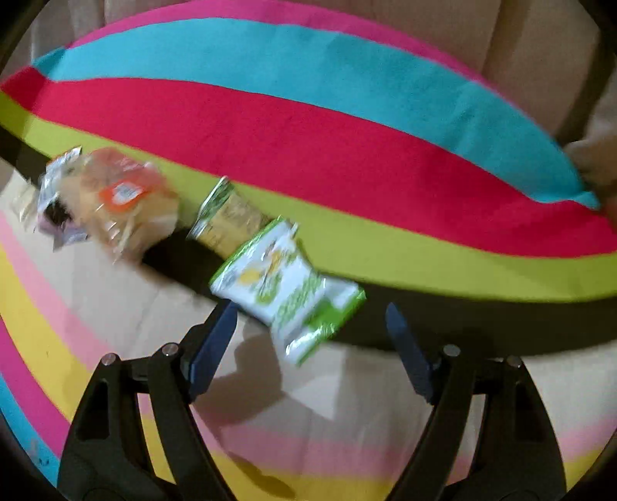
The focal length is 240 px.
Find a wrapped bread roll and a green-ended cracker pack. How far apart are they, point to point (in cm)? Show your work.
Wrapped bread roll: at (123, 197), depth ~ 9.9 cm
Green-ended cracker pack: at (231, 216), depth ~ 14.6 cm
Difference in the image plane ~ 5.3 cm
Depth difference = 14.6 - 9.9 = 4.7 cm
Distance = sqrt(difference in the image plane**2 + depth difference**2) = sqrt(5.3**2 + 4.7**2) = 7.1 cm
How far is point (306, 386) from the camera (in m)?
0.113
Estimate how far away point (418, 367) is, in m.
0.073
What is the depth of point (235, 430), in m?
0.089
